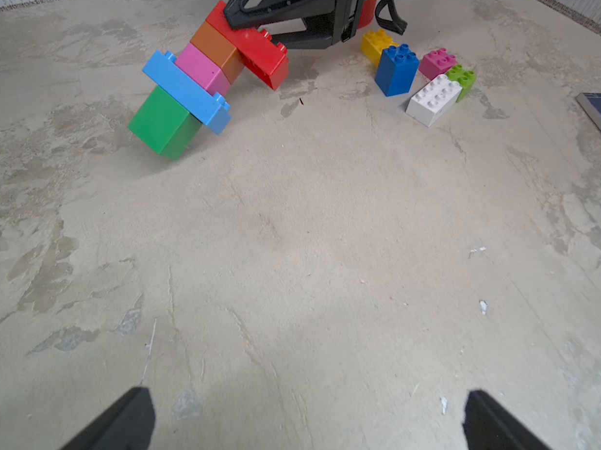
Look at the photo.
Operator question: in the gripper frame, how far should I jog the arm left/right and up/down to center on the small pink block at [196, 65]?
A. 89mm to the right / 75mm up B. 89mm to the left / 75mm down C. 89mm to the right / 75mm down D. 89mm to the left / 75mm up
D. 89mm to the left / 75mm up
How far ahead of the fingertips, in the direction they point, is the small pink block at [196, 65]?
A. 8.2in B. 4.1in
A. 8.2in
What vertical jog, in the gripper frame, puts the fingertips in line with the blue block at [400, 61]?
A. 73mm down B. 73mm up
B. 73mm up
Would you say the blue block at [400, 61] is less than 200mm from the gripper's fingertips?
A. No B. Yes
A. No
